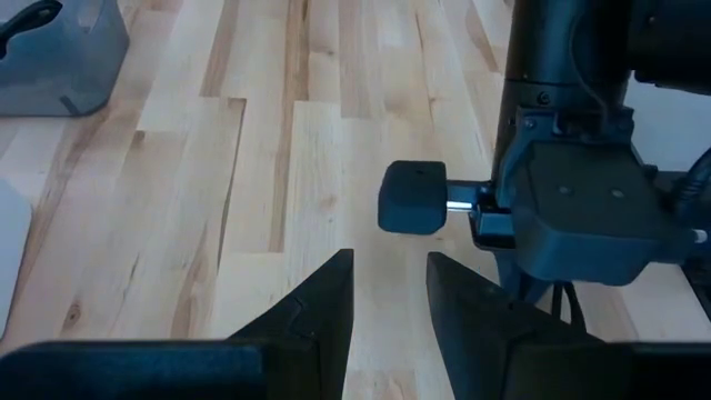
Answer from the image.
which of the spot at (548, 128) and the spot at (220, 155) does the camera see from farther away spot at (220, 155)
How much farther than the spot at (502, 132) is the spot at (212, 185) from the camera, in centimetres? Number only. 9.4
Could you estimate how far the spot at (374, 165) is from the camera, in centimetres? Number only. 31.1
